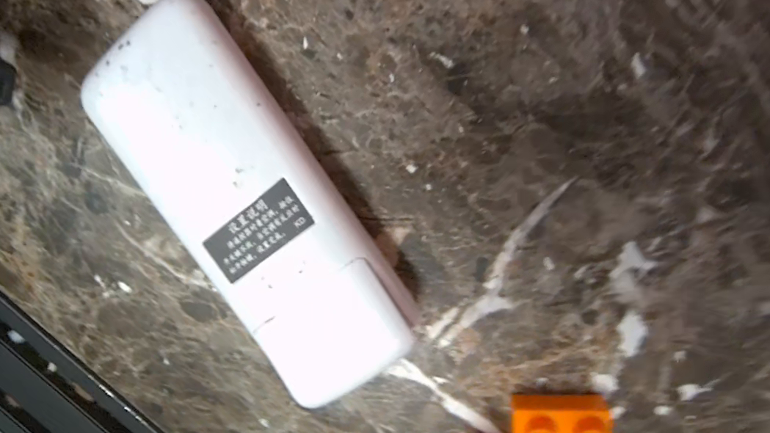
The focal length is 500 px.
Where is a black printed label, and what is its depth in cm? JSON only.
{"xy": [277, 217], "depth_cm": 16.2}
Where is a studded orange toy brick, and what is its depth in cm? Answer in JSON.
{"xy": [556, 425], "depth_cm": 17.2}
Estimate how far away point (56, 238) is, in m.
0.201
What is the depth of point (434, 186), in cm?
17.0
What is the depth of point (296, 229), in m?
0.162
